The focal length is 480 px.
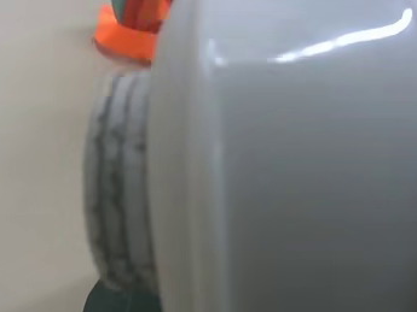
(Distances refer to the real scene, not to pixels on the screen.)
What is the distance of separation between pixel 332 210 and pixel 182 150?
2.1 cm

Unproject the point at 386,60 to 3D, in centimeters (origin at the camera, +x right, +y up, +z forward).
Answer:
(2.5, 1.3, 6.7)

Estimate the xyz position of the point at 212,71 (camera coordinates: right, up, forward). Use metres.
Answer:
(0.001, 0.012, 0.065)

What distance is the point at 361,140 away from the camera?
6.2cm

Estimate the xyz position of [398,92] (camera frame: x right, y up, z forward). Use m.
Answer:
(0.026, 0.009, 0.064)

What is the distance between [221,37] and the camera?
69mm

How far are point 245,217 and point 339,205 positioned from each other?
1.2 cm

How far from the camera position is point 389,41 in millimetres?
69

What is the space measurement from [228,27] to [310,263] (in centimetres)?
3.6

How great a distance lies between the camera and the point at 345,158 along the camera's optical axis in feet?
0.201

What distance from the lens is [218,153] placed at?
6.2 centimetres

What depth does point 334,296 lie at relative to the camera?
0.061 m

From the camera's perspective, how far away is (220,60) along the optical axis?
0.066 meters

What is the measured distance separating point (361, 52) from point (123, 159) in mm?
37

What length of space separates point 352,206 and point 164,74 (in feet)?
0.112

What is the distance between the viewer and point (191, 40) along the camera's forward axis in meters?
0.071

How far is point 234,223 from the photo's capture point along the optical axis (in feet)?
0.198
